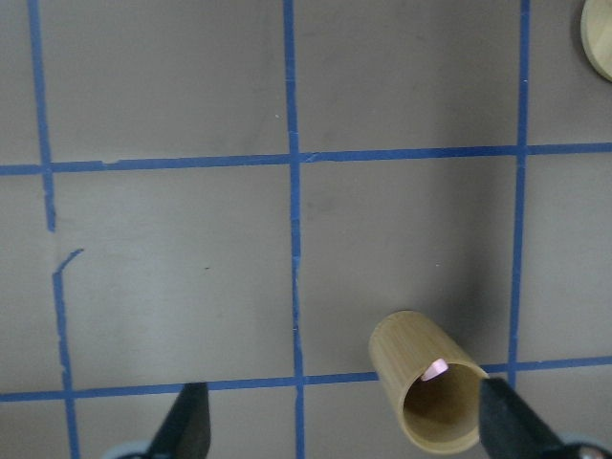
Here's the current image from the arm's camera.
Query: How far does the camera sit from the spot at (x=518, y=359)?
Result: 49.4 cm.
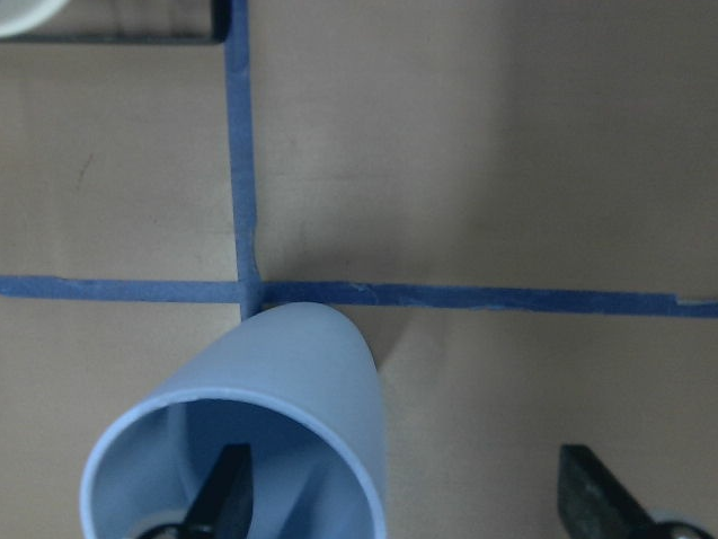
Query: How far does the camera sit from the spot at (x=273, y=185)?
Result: 21.6 cm.
